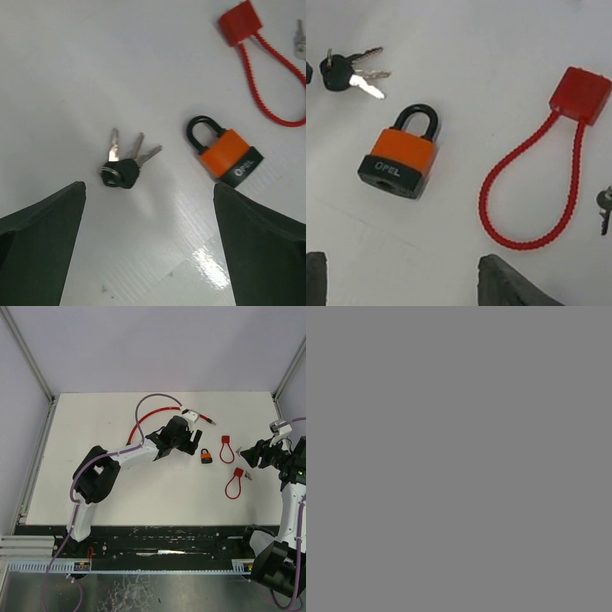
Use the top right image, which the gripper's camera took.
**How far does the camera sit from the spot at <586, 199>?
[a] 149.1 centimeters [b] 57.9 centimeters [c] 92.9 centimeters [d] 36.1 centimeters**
d

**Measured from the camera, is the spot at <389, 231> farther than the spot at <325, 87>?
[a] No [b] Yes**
a

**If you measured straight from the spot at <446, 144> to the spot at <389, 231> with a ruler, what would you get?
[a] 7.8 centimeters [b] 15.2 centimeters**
a

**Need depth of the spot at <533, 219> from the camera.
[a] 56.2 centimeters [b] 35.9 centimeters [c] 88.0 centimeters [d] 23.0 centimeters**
b

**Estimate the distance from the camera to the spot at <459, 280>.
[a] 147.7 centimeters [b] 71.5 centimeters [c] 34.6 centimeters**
c

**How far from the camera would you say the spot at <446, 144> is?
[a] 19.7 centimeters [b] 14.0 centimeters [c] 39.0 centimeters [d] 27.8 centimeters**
c

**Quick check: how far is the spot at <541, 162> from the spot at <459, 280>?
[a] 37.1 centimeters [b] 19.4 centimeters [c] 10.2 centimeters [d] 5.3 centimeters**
c

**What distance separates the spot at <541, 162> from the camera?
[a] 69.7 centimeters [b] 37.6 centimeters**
b

